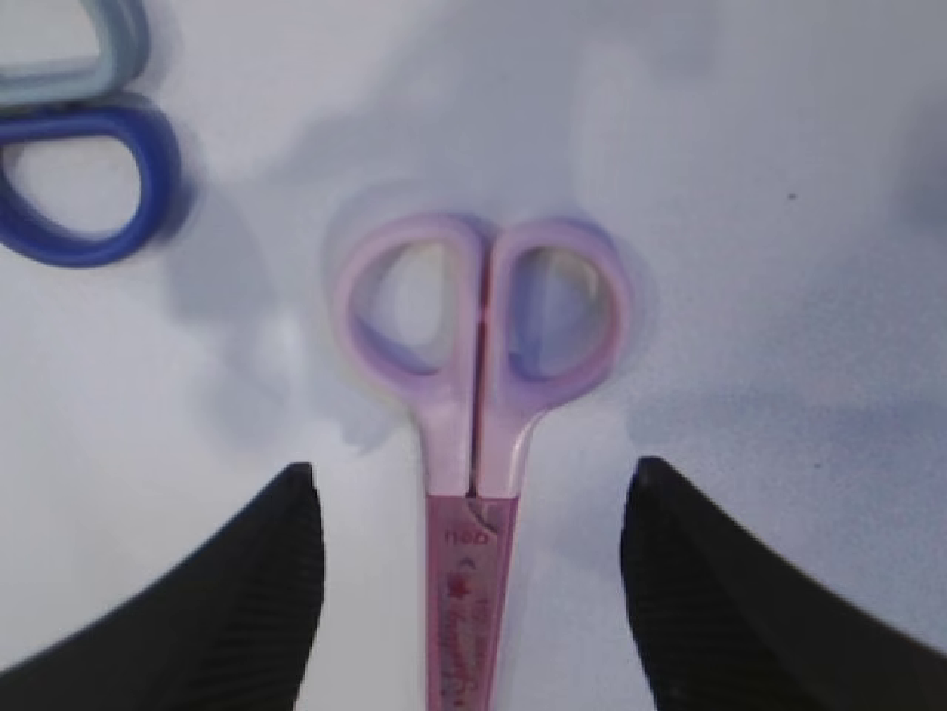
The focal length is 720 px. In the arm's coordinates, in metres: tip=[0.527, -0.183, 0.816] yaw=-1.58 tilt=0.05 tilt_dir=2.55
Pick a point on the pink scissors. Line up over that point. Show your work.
Pink scissors: at (477, 399)
Where the gripper would land: (471, 419)
Gap right in the image ~ 0.001 m
Gap up in the image ~ 0.004 m
Image right, in the arm's axes = (cos(yaw), sin(yaw)) = (cos(-1.58), sin(-1.58)) = (-0.009, -1.000)
Image up, in the arm's axes = (-sin(yaw), cos(yaw)) = (1.000, -0.009)
Move = gap right * image right + gap up * image up = 0.001 * (-0.009, -1.000) + 0.004 * (1.000, -0.009) = (0.004, -0.001) m
Target = tip + move = (0.527, -0.183) + (0.004, -0.001) = (0.531, -0.184) m
Distance to move = sqrt(0.004**2 + (-0.001)**2) = 0.004 m
Lined up to begin with (within 0.02 m)? 0.004 < 0.02, so yes
